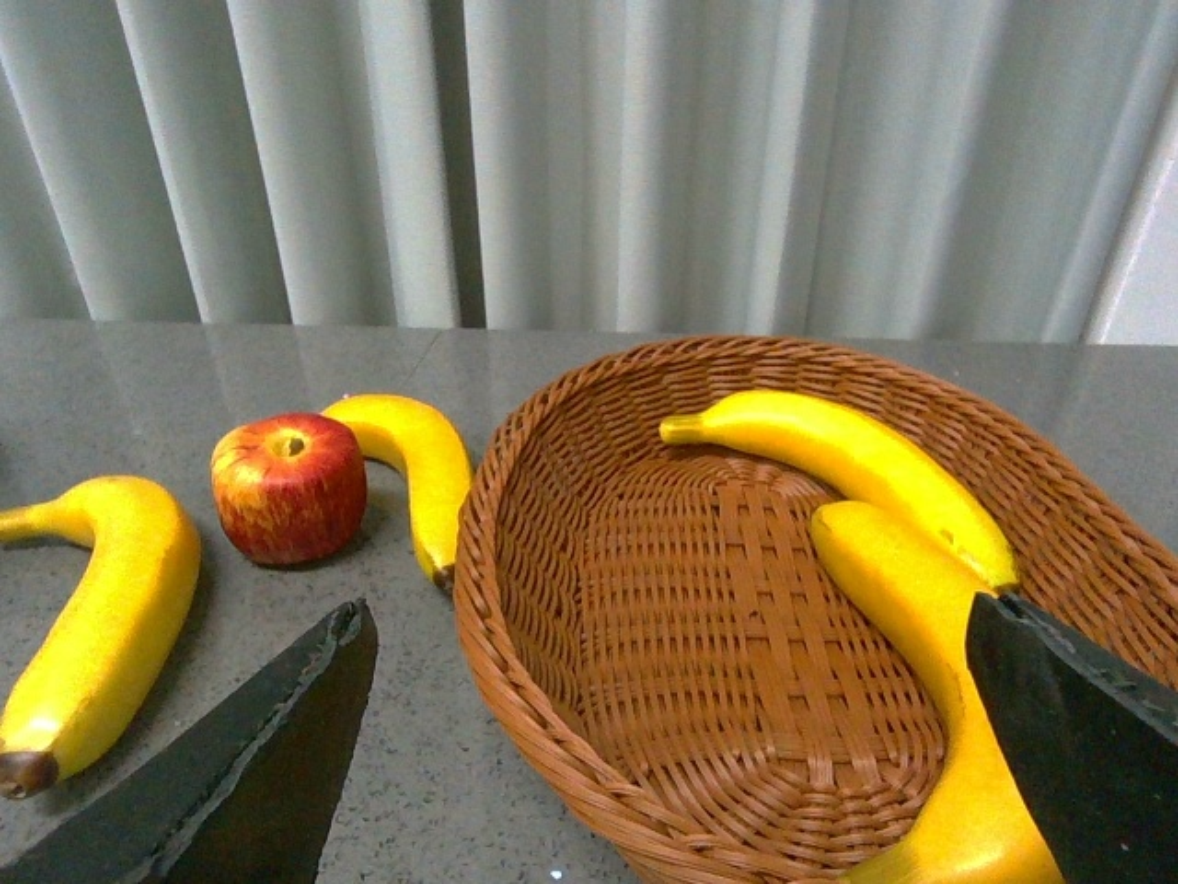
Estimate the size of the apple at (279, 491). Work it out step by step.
Real size ≈ 6.9 cm
Endpoints: (216, 507), (364, 470)
Size in pixels = √((364 - 216)² + (507 - 470)²) = 153 px
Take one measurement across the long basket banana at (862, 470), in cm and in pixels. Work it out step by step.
Real size ≈ 15.7 cm
Endpoints: (715, 405), (1000, 531)
Size in pixels = √((1000 - 715)² + (531 - 405)²) = 312 px
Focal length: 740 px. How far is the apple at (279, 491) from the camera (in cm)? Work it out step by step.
Depth = focal length × real size / size in pixels = 740 × 6.9 / 153 = 33.4 cm
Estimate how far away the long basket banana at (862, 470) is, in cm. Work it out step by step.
Depth = focal length × real size / size in pixels = 740 × 15.7 / 312 = 37.2 cm
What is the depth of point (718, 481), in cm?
40.1
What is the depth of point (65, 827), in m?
0.06
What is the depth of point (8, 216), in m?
0.64
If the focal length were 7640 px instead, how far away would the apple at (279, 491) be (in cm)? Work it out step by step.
Depth = focal length × real size / size in pixels = 7640 × 6.9 / 153 = 344.5 cm
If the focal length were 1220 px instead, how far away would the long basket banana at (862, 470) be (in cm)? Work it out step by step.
Depth = focal length × real size / size in pixels = 1220 × 15.7 / 312 = 61.4 cm
